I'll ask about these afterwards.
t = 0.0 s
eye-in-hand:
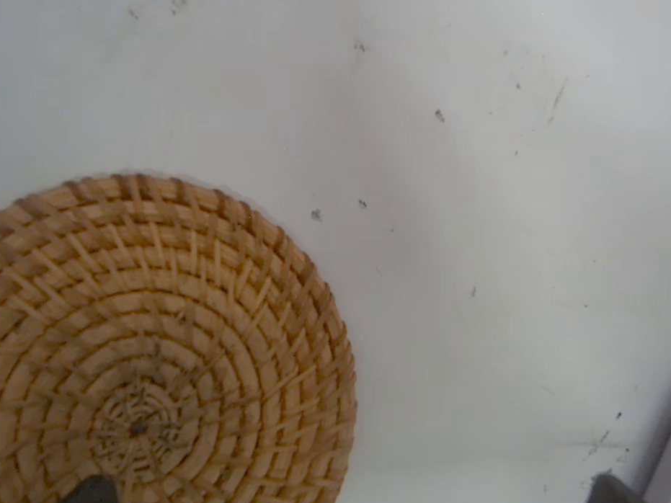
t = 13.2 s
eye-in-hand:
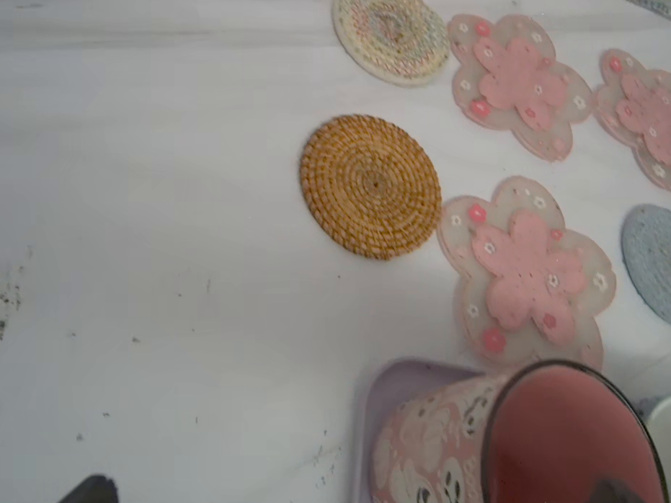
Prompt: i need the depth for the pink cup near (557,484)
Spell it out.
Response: twenty-four centimetres

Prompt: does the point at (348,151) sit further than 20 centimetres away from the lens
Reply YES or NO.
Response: YES

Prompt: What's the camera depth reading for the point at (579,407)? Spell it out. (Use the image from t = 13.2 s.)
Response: twenty-two centimetres

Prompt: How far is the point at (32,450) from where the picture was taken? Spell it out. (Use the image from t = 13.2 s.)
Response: twenty-four centimetres

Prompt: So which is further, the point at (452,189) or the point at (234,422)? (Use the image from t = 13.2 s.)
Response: the point at (452,189)

